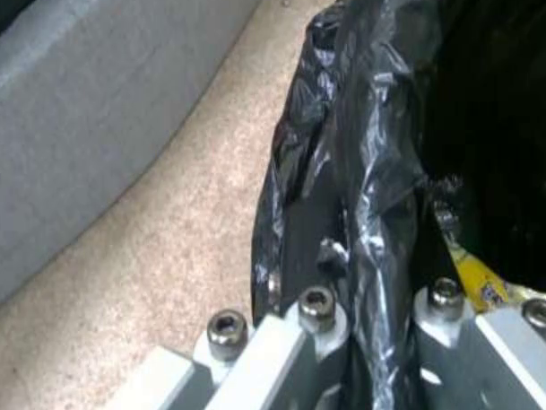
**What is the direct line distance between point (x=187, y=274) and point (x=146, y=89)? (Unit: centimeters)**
15.8 cm

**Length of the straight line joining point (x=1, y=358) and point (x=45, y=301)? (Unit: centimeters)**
5.8 cm

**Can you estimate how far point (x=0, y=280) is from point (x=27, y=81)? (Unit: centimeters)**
18.3 cm

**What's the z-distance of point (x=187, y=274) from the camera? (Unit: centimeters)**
45.3 cm

